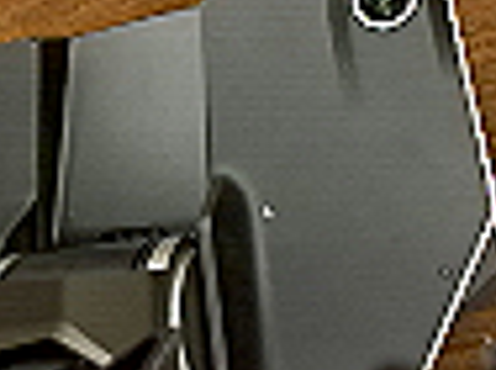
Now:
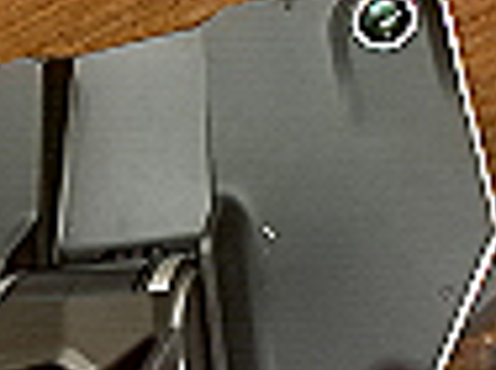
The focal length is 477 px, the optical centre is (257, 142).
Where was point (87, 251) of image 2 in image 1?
[86, 230]
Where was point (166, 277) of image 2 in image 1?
[165, 254]
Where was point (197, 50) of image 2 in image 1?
[197, 29]
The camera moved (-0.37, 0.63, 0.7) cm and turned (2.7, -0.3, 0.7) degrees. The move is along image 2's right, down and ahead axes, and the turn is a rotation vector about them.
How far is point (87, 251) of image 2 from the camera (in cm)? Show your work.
In image 1: (86, 230)
Lens distortion: small
Corrected for the turn = (86, 230) rotated by (-2.7, 0.3, -0.7) degrees = (88, 255)
Shift in y = 255 - 251 = 4 px, too small to triangulate
Depth by eye ≈ 48.0 cm
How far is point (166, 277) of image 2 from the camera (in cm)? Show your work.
In image 1: (165, 254)
Lens distortion: small
Corrected for the turn = (165, 254) rotated by (-2.7, 0.3, -0.7) degrees = (168, 279)
Shift in x = 168 - 166 = 2 px, too small to triangulate
Depth by eye ≈ 34.6 cm
